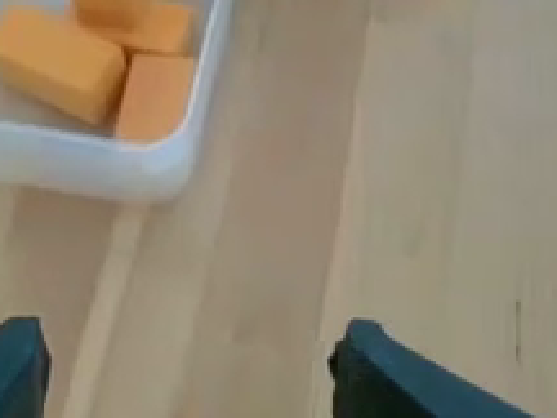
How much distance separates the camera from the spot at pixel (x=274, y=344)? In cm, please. Somewhere near 34.5 cm.
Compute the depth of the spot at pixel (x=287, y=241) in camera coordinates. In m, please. Depth: 0.365 m.
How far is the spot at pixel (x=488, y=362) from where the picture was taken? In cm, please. Somewhere near 34.2 cm.
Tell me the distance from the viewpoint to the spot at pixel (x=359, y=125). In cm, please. About 39.2 cm from the camera.
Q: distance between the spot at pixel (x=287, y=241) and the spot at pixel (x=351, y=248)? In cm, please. They're about 2.7 cm apart.
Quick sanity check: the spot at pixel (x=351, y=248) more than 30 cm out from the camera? yes
